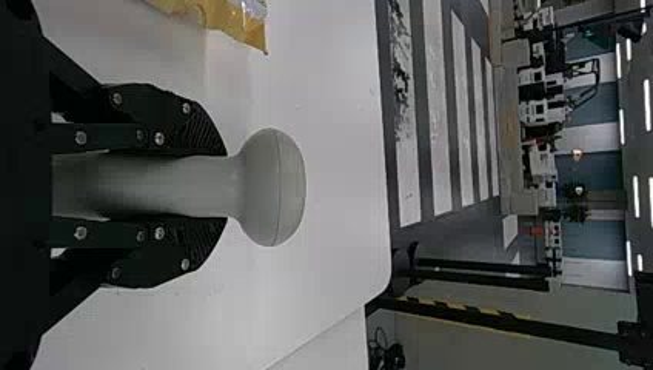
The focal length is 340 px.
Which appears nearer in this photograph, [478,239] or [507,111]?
[478,239]

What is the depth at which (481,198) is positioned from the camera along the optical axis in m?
4.609

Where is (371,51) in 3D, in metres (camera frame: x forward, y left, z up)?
(0.541, -0.065, 0.214)

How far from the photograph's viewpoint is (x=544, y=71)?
7.738 m

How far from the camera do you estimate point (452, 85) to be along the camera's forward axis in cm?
363.9

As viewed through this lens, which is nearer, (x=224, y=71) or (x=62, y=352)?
(x=62, y=352)

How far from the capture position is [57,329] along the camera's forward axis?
0.660ft

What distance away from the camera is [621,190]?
11.145 m

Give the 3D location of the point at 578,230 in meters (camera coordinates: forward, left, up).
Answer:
(11.920, -8.861, -1.688)

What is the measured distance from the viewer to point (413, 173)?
8.654 feet

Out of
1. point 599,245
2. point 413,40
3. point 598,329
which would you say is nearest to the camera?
point 598,329

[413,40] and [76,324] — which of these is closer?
[76,324]

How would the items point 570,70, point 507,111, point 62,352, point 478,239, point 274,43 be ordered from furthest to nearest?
point 570,70, point 507,111, point 478,239, point 274,43, point 62,352

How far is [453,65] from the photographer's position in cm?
371.0

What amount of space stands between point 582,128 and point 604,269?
493.3 centimetres

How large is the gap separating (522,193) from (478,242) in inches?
87.90

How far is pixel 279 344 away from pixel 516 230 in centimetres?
818.9

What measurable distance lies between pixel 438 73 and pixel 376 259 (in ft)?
10.269

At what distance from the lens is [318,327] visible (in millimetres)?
404

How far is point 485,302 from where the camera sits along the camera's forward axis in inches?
83.93

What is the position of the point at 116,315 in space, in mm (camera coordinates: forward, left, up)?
(227, 148, -90)

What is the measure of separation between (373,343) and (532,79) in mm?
8008

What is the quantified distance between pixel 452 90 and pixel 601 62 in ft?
34.719
